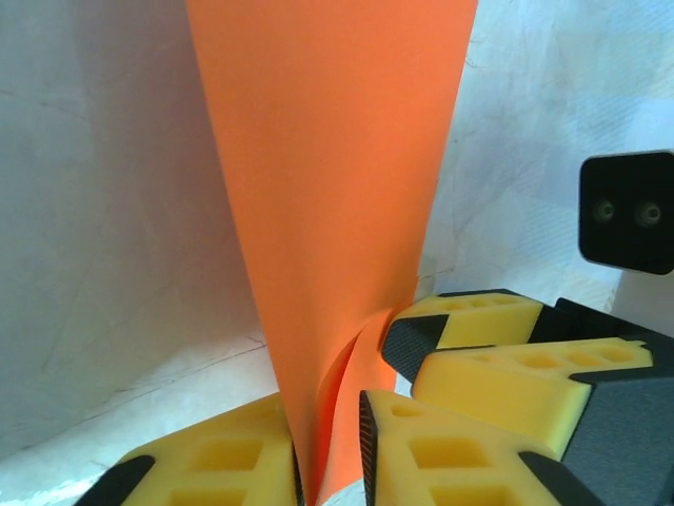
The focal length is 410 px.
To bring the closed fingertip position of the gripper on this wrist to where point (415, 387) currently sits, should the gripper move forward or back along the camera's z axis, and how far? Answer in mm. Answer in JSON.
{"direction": "forward", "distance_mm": 20}

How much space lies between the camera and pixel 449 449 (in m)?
0.070

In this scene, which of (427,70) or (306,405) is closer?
(306,405)

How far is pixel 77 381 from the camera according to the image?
0.260 feet

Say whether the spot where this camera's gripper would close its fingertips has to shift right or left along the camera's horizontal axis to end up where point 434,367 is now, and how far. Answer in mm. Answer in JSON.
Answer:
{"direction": "right", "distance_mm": 27}

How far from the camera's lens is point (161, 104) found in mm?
71

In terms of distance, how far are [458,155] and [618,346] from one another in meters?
0.077

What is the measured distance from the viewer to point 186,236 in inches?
3.31

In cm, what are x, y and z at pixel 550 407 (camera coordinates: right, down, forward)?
(5.1, 3.6, 9.5)

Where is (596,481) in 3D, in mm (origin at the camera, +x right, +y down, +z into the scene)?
(65, 55, 100)

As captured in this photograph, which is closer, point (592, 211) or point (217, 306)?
point (217, 306)

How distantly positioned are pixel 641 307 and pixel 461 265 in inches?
2.61

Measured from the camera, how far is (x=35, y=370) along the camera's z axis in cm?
7.3

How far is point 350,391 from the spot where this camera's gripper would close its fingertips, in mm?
36

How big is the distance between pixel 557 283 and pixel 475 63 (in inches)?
9.42

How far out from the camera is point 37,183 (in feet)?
0.207

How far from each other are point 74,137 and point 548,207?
9.27 inches

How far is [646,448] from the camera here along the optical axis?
0.102 meters

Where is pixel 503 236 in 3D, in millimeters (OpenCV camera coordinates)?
(85, -9, 204)

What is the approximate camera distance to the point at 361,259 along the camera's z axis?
0.382 feet

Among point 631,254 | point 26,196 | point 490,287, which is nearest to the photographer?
point 26,196

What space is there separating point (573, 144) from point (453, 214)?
0.383 feet

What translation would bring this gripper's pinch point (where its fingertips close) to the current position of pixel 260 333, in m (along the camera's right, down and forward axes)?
(-0.019, -0.014, 0.017)

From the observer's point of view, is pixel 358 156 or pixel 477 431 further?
pixel 358 156

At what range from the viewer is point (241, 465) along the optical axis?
70 millimetres

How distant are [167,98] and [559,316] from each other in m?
0.154

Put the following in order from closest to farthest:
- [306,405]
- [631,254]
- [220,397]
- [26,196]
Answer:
[26,196] → [306,405] → [220,397] → [631,254]
